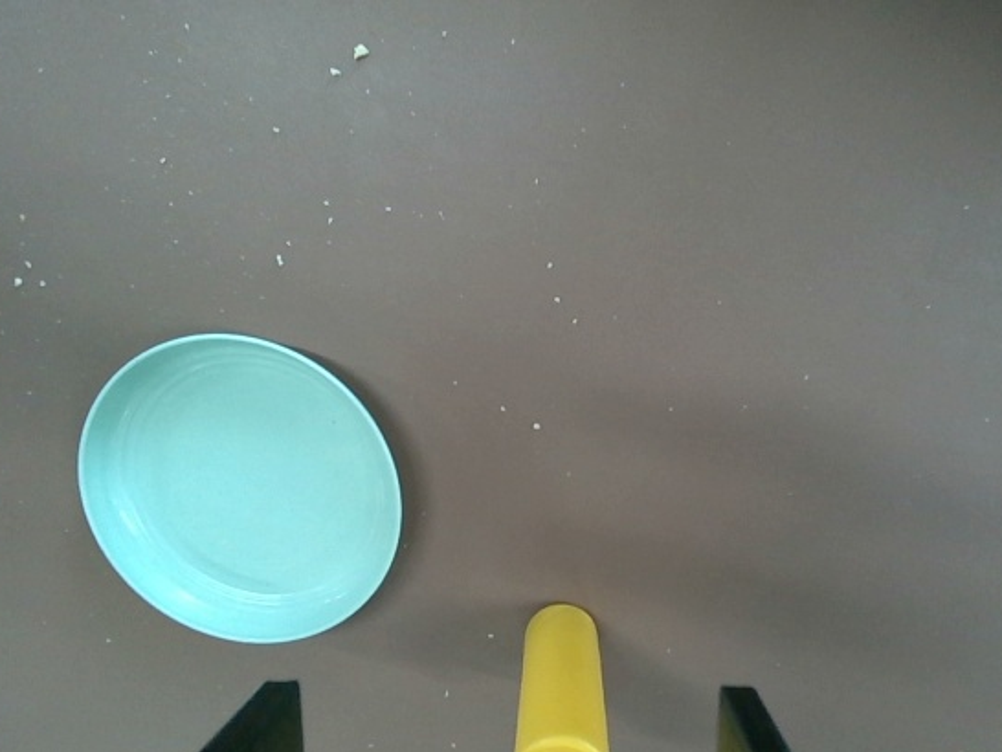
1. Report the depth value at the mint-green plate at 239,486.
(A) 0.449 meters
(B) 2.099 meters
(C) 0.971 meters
(A)
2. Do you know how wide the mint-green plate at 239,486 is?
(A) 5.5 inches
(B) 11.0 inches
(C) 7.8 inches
(C)
